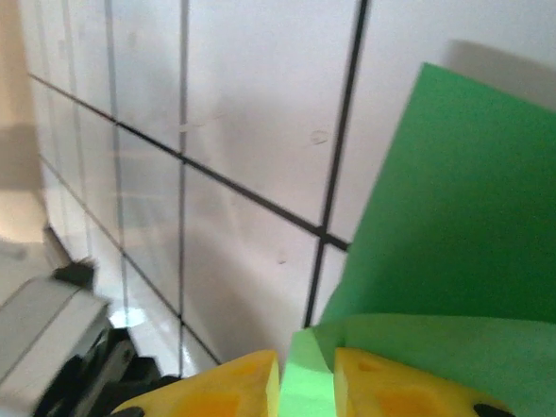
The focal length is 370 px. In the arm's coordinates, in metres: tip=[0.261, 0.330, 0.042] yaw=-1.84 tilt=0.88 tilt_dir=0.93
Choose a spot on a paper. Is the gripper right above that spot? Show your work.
Paper: at (486, 237)
Going straight down, the gripper lands at: (310, 365)
Error right in the image ≈ 0.032 m
Error up in the image ≈ 0.034 m
Image right, in the arm's axes = (cos(yaw), sin(yaw)) = (cos(-1.84), sin(-1.84)) = (-0.266, -0.964)
Image up, in the arm's axes = (-sin(yaw), cos(yaw)) = (0.964, -0.266)
Move = error right × image right + error up × image up = 0.032 × (-0.266, -0.964) + 0.034 × (0.964, -0.266) = (0.024, -0.040) m
Goal = tip + move = (0.261, 0.330) + (0.024, -0.040) = (0.285, 0.290) m
Distance to move = √(0.024² + (-0.040)²) = 0.047 m
Lined up (within 0.02 m)? 0.047 ≥ 0.02, so no
